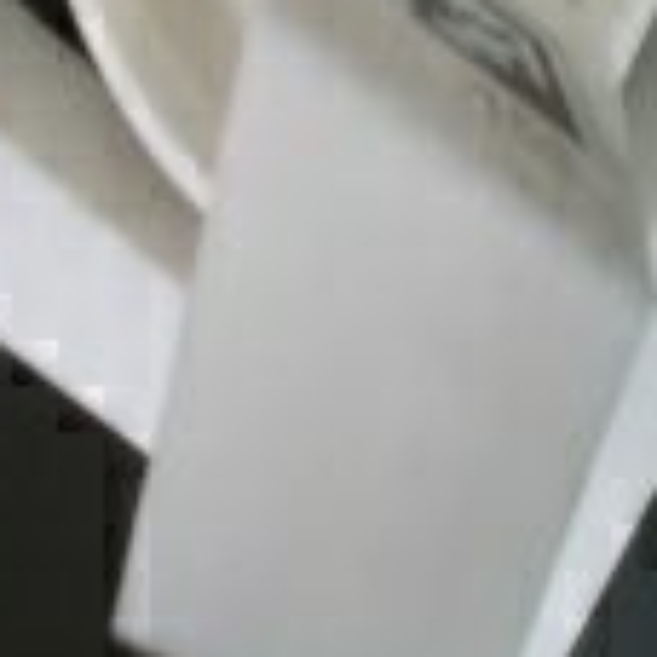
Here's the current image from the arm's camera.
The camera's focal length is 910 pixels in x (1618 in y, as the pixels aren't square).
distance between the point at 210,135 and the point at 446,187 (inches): 3.8
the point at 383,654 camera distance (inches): 3.2
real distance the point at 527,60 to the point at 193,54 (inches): 3.1
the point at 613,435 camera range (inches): 6.4
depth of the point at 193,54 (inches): 6.5
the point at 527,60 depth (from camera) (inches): 4.0
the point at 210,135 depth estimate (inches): 6.3
